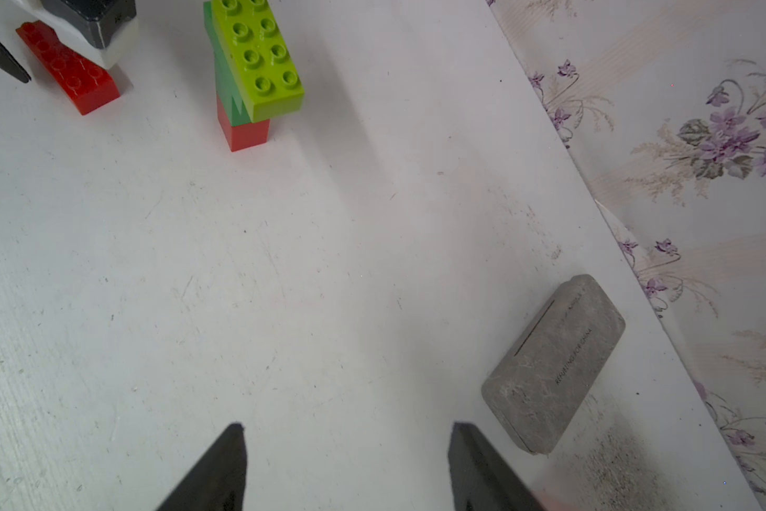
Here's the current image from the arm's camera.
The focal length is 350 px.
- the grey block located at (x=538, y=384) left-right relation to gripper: right
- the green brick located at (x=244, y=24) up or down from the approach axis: up
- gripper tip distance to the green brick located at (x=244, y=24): 20.8 centimetres
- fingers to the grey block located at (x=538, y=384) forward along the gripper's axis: 16.1 centimetres
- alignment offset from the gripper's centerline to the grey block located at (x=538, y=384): 16.5 centimetres right, 15.0 centimetres down
